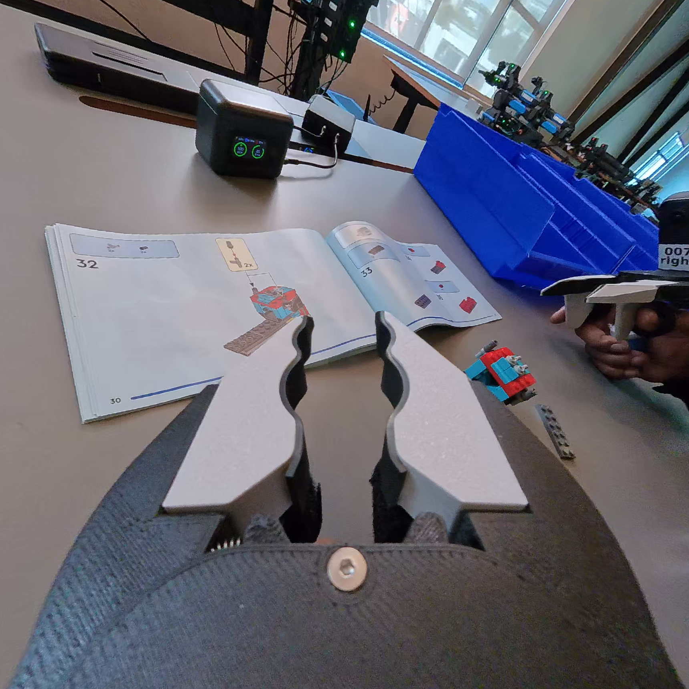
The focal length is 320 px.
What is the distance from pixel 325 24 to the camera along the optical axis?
1.206 meters

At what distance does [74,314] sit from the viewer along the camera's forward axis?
16.6 centimetres

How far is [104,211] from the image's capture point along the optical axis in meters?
0.219

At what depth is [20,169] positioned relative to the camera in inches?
8.33

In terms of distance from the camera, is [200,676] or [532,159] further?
[532,159]

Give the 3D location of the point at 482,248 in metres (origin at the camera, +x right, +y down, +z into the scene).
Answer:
(0.187, -0.129, 0.436)

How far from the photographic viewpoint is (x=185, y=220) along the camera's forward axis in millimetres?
247

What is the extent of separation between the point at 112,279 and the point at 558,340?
455 mm

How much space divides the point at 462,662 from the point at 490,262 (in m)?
0.451

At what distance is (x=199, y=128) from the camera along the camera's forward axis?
0.972ft

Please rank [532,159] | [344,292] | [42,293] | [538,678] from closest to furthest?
[538,678] < [42,293] < [344,292] < [532,159]

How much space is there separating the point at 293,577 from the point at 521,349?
14.12 inches

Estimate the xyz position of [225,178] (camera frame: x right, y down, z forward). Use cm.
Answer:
(-11.0, -15.5, 30.7)

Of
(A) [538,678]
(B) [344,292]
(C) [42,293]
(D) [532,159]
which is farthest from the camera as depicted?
(D) [532,159]

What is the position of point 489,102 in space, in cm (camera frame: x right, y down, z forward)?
(163.7, -271.3, 367.6)

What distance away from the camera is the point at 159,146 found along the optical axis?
292mm

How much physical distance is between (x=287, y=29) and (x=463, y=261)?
258.9cm

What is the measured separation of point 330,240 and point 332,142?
0.856 ft

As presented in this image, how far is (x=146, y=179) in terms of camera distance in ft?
0.844

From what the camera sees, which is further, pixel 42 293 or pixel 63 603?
pixel 42 293

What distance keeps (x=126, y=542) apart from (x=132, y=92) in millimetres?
414

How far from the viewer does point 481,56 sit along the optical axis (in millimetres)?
3273
